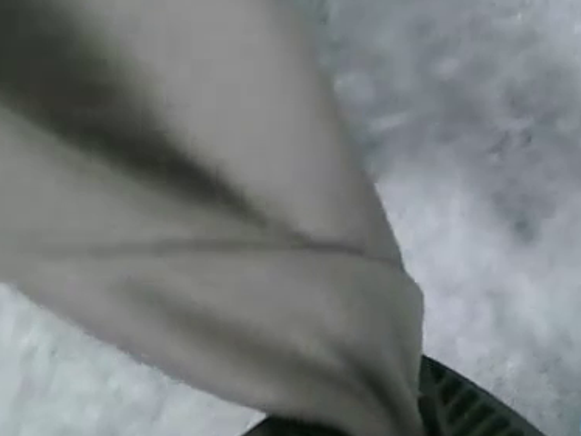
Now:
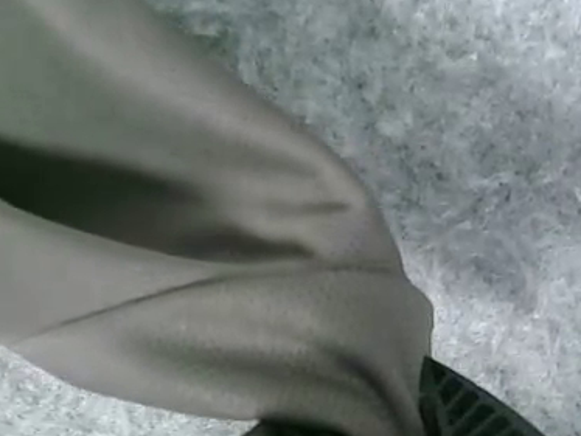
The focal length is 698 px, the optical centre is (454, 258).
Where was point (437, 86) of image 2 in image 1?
[484, 40]
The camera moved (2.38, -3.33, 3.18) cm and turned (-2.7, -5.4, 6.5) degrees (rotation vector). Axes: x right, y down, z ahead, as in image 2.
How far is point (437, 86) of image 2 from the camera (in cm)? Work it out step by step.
In image 1: (484, 40)
Lens distortion: small
With the camera's turn undone = (484, 40) rotated by (2.7, 5.4, -6.5) degrees = (524, -4)
Shift in y = -4 − 86 = -90 px
Pixels from centre = -4 − 258 = -262 px
Depth = (focal length × move down − pixels from centre × move ahead) ÷ shift = (698 × (-3.33) − (-262) × 3.18) ÷ (-90) = (-2324.34 − (-833.16)) ÷ (-90) = -1491.18 ÷ (-90) = 16.6 cm
